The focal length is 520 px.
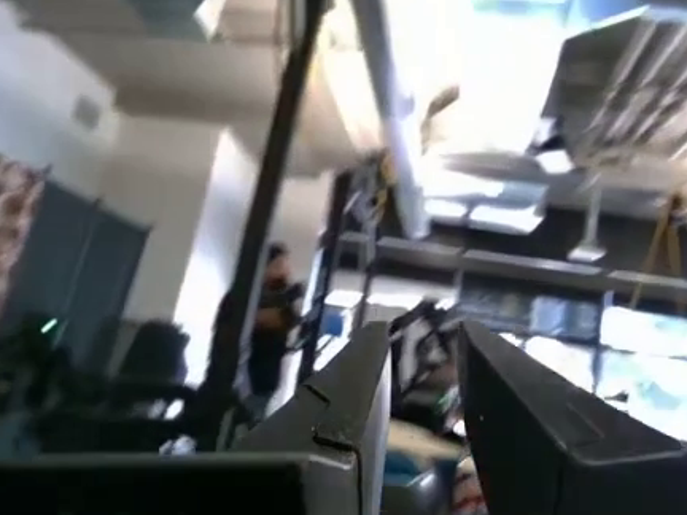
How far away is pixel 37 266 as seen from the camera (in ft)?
9.70

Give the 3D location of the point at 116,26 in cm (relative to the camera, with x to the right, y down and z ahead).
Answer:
(-128.5, -132.2, 306.5)

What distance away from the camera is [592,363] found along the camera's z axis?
139.52 inches

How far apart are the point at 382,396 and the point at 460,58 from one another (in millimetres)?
2379

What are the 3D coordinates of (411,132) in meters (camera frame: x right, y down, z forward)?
(0.367, -0.668, 2.752)

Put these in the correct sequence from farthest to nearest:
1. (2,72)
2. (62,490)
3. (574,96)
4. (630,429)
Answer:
1. (2,72)
2. (574,96)
3. (630,429)
4. (62,490)

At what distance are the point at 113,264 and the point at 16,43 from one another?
1.36 m

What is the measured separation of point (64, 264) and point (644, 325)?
382.1 cm

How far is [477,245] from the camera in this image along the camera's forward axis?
3.93 m

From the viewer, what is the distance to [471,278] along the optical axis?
388.8 centimetres

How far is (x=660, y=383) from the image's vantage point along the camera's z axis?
134.05 inches

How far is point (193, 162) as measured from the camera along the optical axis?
3712 mm

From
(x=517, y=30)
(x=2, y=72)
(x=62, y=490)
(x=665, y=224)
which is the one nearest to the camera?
(x=62, y=490)

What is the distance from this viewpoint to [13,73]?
307.1cm

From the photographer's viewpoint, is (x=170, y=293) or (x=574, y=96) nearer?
(x=574, y=96)

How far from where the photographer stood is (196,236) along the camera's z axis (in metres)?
3.55

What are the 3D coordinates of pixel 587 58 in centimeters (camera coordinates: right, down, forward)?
(117.2, -95.8, 238.4)

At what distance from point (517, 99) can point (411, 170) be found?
0.86 meters

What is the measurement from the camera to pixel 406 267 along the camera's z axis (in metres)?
4.03

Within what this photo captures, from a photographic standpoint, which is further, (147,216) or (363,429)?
(147,216)

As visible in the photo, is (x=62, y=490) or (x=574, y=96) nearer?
(x=62, y=490)

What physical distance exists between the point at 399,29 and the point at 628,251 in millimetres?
2579

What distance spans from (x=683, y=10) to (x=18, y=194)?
285.1cm
